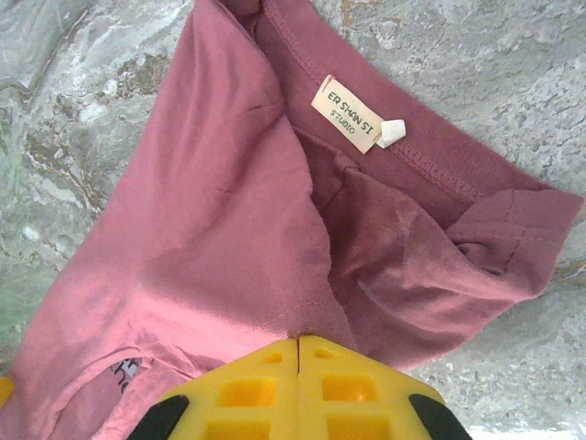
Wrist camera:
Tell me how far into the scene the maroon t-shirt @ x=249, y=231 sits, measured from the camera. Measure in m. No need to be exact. It's 0.17 m away.
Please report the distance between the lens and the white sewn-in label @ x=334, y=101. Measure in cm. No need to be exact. 17 cm.
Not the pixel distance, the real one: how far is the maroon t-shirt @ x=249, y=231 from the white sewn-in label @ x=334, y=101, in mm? Looks like 73 mm.
